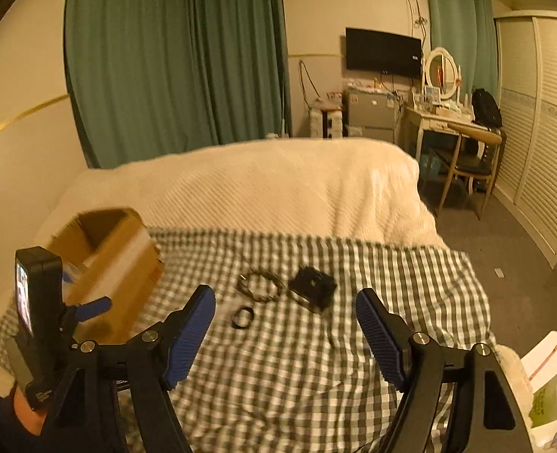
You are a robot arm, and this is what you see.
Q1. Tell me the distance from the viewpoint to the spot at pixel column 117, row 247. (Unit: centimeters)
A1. around 28 centimeters

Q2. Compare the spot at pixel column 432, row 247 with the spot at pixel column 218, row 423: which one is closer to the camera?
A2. the spot at pixel column 218, row 423

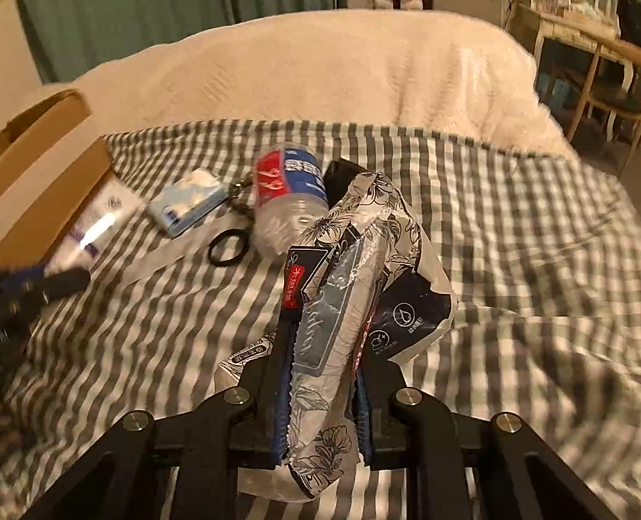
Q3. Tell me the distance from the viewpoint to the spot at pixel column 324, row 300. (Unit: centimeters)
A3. around 11 centimeters

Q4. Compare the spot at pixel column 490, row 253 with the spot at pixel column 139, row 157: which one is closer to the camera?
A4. the spot at pixel column 490, row 253

